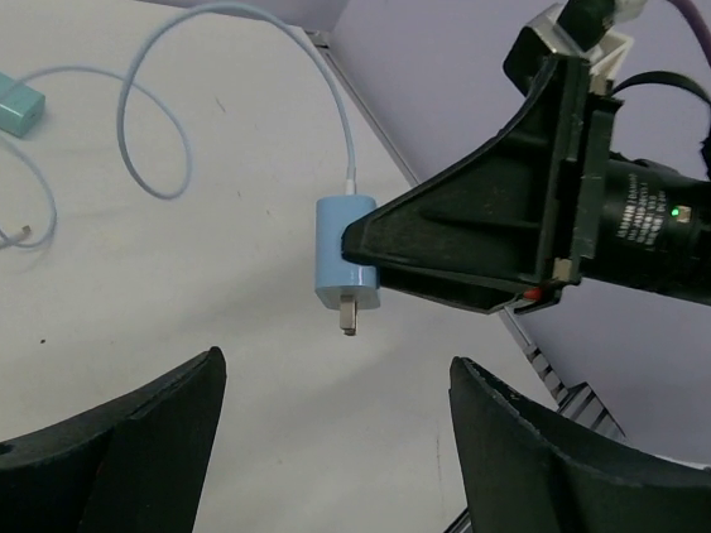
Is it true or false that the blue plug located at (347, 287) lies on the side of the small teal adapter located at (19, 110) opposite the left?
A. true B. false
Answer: A. true
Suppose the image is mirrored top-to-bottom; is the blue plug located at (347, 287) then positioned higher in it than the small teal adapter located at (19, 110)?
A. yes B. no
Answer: A. yes
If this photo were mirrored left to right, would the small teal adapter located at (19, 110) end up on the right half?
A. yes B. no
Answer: A. yes
